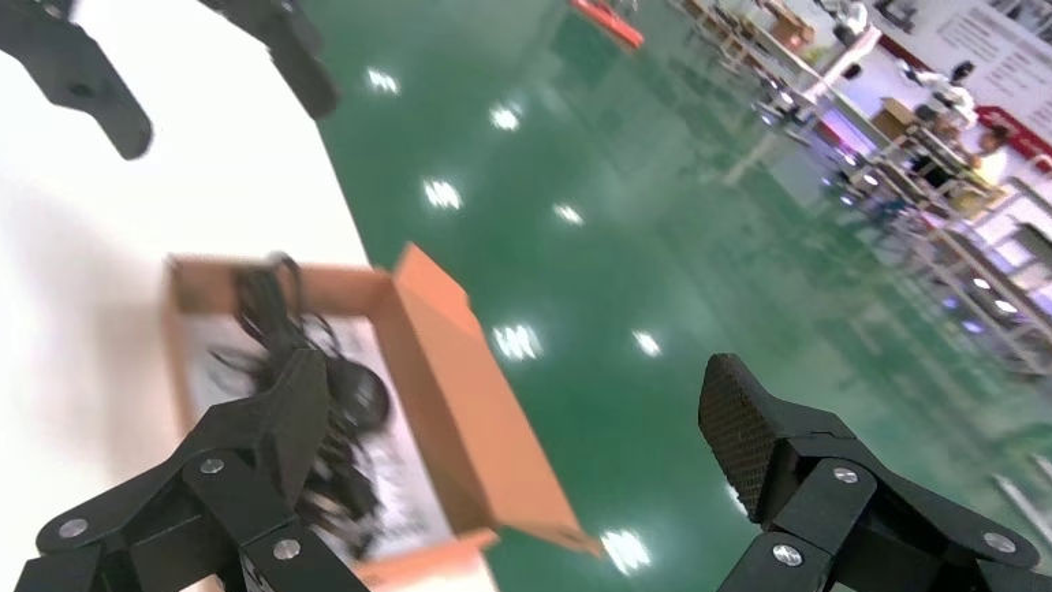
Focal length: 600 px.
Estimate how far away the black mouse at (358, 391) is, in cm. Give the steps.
True size ≈ 5.6 cm
Edges: (352, 361), (367, 430)
Size in the image = √((367 − 352)² + (430 − 361)²) = 71 px
Distance = focal length × true size / size in the image = 600 × 5.6 / 71 = 47.3 cm
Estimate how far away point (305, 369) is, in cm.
13.4
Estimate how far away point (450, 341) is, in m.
0.541
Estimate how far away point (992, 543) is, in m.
0.086
